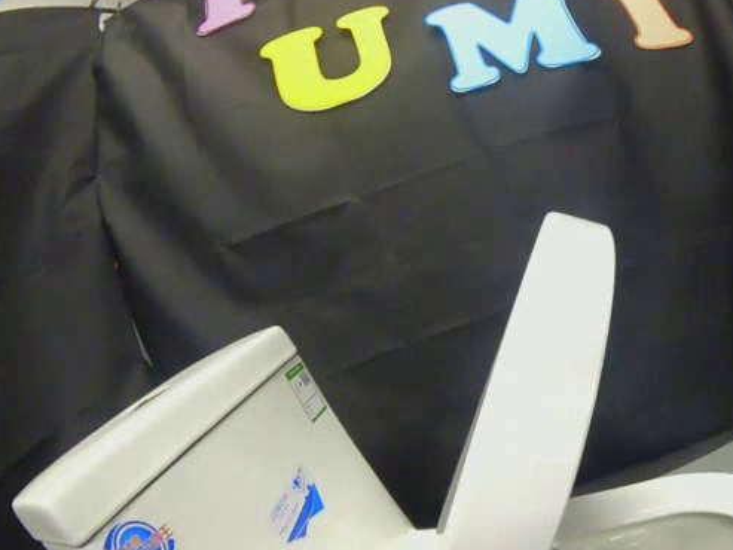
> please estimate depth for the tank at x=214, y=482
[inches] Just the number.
13.6
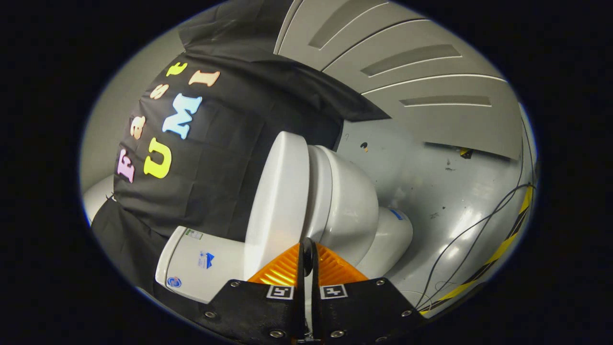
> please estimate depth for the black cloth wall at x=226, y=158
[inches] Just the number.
43.1
